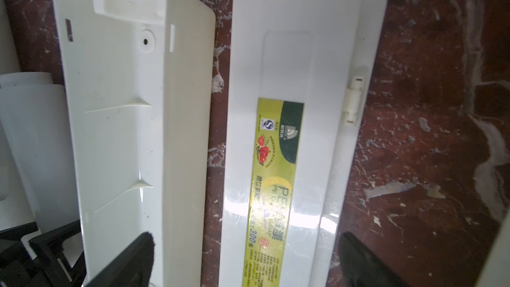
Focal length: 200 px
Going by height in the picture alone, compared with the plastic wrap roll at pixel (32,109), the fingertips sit lower.
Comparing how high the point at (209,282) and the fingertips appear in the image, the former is lower.
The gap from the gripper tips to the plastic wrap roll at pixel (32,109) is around 9.6 inches.
